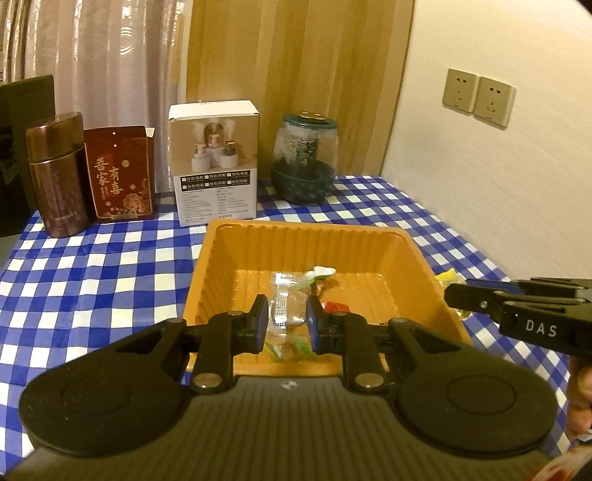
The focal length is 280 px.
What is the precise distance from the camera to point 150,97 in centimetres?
106.4

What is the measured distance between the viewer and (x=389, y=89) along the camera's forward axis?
589mm

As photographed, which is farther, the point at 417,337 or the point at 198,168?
the point at 198,168

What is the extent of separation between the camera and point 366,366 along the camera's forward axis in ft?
0.21

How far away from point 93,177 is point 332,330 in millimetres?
438

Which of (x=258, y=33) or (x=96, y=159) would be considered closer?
(x=96, y=159)

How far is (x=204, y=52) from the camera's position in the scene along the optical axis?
402mm

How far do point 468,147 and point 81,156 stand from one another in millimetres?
717

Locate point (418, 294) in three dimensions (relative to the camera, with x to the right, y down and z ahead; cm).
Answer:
(15.8, 7.4, 30.6)

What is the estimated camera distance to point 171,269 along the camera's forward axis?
35.1cm

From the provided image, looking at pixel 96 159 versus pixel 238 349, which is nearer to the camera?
pixel 238 349

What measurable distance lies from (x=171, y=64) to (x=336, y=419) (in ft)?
4.47

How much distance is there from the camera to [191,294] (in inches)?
9.48

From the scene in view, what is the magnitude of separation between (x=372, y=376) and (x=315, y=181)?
1.520ft

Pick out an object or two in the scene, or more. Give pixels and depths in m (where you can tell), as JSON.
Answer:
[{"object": "blue-checked counter", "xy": [93, 270], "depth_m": 0.317}, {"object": "ribbed orange plastic tray", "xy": [403, 255], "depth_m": 0.352}, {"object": "clear-wrapped candy", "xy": [286, 314]}]

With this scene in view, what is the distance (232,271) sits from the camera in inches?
13.98

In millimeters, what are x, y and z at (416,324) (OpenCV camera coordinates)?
(46, 32, 88)

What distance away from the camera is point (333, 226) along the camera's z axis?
365mm
